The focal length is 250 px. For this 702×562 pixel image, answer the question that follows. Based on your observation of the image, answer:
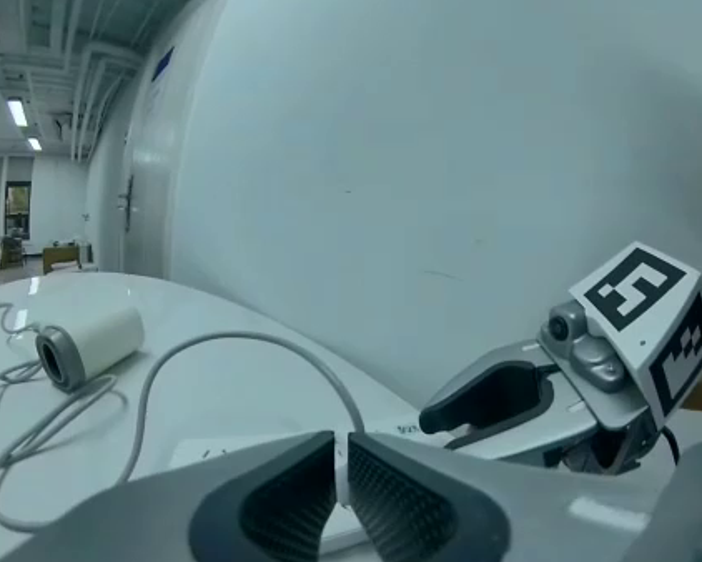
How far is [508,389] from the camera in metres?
0.168

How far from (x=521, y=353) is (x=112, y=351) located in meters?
0.402

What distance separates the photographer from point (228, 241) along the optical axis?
54.5 cm

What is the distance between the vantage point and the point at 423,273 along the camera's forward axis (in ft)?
1.045

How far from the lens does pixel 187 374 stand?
251 millimetres

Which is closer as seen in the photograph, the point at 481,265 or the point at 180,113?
the point at 481,265

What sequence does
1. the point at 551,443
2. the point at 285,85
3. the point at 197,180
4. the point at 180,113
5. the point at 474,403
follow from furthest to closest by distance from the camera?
the point at 180,113
the point at 197,180
the point at 285,85
the point at 474,403
the point at 551,443

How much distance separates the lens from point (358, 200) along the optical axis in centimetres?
36.4

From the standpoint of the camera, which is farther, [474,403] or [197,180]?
[197,180]

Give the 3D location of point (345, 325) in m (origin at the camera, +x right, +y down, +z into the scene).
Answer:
(-0.009, 0.068, 0.385)

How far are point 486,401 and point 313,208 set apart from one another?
0.360 m

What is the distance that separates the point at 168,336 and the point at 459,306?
41.3 cm

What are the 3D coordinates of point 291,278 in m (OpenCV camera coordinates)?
(-0.105, -0.005, 0.442)

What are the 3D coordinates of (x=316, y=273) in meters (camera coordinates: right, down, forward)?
(-0.056, -0.013, 0.411)

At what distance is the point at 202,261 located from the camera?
2.041 feet

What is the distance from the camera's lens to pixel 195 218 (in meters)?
0.636

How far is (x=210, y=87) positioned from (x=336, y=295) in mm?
746

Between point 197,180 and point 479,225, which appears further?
point 197,180

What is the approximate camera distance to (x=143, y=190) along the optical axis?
3.176 ft

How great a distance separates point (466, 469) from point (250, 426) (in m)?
0.210

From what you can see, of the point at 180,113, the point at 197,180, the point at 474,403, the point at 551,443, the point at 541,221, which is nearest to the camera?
the point at 551,443

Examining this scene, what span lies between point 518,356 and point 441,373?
0.500ft

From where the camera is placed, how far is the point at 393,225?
0.337 metres
